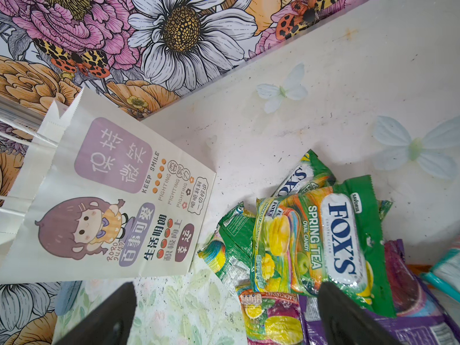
Query: Using pixel coordinates with the origin at the top-left corner, does the purple packet at column 423, row 325 have a smaller x value than the green packet at column 317, row 230?
Result: no
Query: When the wrist drifts right in the image from above the green packet at column 317, row 230, is it going toward or away from the purple packet at column 423, row 325?
Result: toward
Query: If the robot collected items in top-down order as shown in the photo, which of the green packet at column 317, row 230 or the purple packet at column 423, row 325 would be collected later?
Result: the purple packet
Query: With pixel rows counted downward from the top edge, which has the smaller row number, the green packet at column 317, row 230 or the purple packet at column 423, row 325?
Result: the green packet
